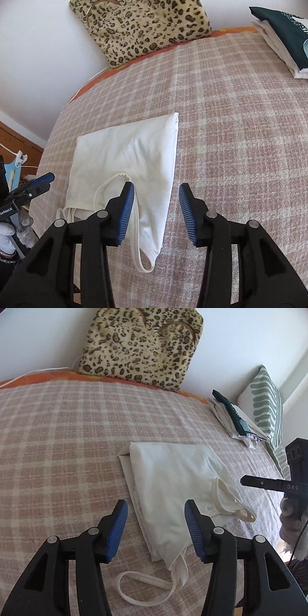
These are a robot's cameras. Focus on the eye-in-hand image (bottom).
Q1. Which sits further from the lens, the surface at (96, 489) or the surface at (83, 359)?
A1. surface at (83, 359)

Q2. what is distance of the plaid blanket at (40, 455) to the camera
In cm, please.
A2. 15.6

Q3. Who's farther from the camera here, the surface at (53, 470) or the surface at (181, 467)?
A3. surface at (181, 467)

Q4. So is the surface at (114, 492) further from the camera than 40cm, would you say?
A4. No

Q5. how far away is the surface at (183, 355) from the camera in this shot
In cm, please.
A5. 39.0

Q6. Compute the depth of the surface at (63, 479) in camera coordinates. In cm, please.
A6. 15.3

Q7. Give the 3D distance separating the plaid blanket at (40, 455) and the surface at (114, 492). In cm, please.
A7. 11.8

